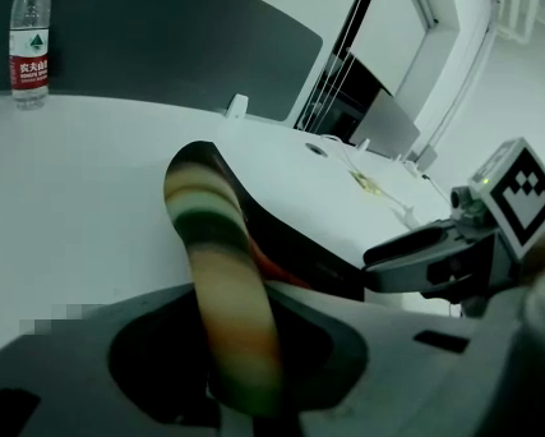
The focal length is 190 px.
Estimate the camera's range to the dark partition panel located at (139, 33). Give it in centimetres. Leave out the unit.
16.9
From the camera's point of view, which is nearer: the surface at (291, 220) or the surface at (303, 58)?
surface at (291, 220)
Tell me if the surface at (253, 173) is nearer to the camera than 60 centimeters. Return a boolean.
True
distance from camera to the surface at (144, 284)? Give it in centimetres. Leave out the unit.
11.5
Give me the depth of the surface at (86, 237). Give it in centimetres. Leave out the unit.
10.5
